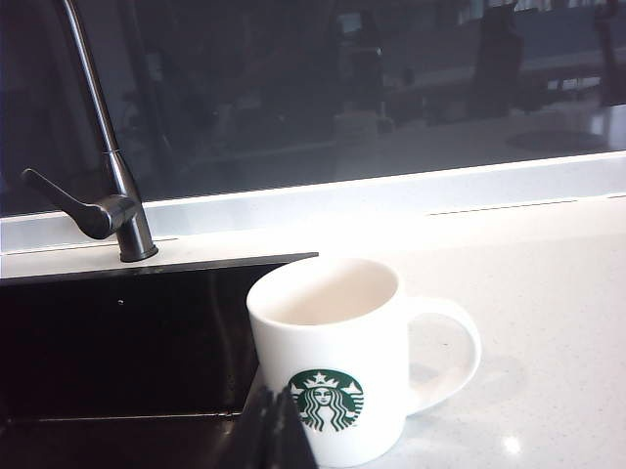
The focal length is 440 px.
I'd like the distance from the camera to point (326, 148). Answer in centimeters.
61.8

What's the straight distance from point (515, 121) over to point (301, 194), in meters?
0.299

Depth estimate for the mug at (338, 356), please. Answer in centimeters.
20.8

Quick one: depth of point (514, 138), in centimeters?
59.6

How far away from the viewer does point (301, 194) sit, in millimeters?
617

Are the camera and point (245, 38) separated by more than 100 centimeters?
Nope.

